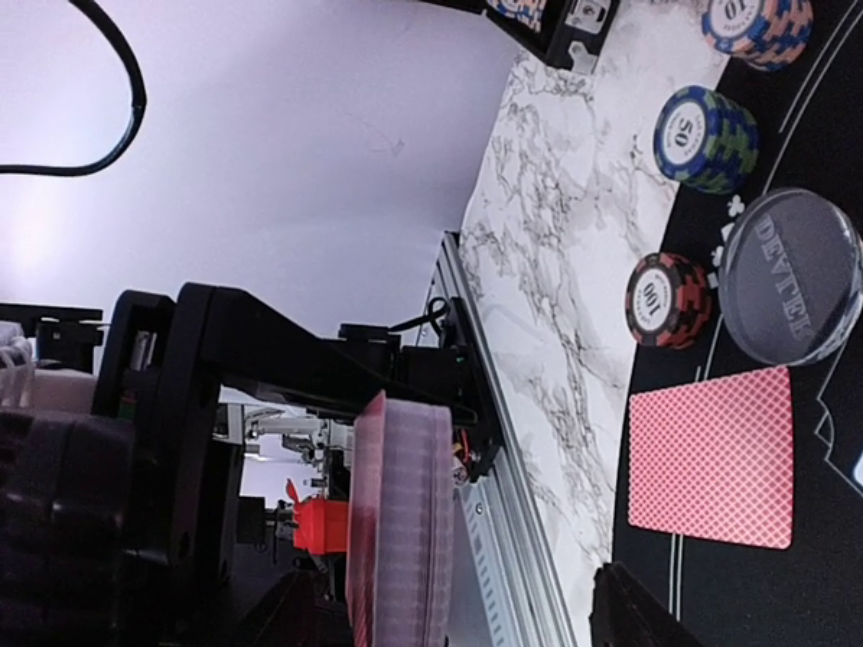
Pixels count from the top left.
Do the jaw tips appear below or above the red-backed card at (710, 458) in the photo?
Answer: below
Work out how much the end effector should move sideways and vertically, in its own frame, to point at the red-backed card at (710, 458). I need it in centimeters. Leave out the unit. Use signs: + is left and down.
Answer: -10.2, 2.9
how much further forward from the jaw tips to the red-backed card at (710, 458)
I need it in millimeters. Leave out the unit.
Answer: 74
